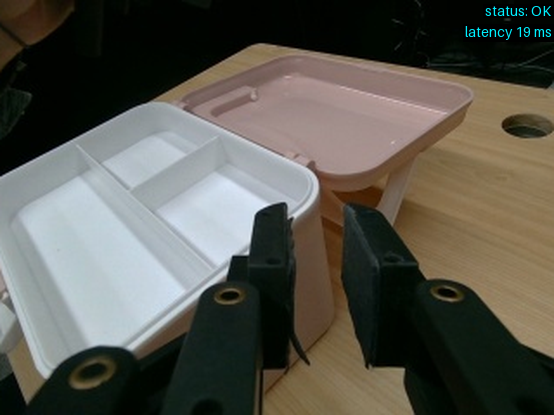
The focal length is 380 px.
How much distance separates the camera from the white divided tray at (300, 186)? The depth is 22.0 centimeters.
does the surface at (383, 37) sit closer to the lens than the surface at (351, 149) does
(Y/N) N
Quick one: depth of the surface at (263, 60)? Depth: 70.2 centimeters.
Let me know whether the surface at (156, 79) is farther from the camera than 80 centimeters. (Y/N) Y
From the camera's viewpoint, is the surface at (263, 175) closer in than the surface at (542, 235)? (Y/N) Y
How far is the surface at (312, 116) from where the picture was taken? It's roughly 34.5 centimeters from the lens.
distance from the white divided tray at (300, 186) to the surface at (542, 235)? I'd say 22.4 centimeters.
